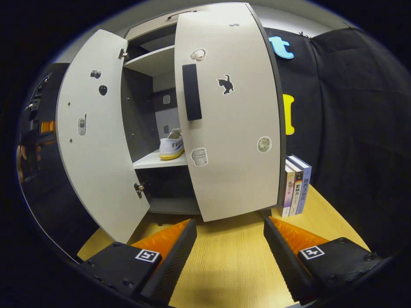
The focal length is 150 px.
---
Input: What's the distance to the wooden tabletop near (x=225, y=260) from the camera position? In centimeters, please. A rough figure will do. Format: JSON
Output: {"value_cm": 31}
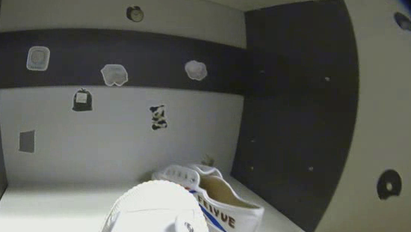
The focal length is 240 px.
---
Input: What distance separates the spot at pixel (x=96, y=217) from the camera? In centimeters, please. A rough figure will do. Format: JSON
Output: {"value_cm": 29}
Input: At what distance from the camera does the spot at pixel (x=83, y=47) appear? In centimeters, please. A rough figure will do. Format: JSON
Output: {"value_cm": 35}
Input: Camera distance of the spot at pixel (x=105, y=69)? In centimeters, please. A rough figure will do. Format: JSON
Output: {"value_cm": 38}
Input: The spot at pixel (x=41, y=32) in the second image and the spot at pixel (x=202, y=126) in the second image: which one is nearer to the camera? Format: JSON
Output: {"value": "spot at pixel (x=41, y=32) in the second image"}
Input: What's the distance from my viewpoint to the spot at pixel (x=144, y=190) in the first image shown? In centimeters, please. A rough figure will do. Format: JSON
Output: {"value_cm": 48}
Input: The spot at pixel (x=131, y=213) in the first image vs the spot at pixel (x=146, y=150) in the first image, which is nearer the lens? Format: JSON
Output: {"value": "spot at pixel (x=131, y=213) in the first image"}
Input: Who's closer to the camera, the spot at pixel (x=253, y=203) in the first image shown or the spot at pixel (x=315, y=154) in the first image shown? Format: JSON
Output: {"value": "spot at pixel (x=253, y=203) in the first image shown"}
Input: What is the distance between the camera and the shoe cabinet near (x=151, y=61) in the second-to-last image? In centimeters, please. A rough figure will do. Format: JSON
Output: {"value_cm": 42}
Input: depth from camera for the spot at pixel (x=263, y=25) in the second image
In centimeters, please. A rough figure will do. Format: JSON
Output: {"value_cm": 46}
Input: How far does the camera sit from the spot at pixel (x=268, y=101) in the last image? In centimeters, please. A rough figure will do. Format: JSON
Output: {"value_cm": 46}
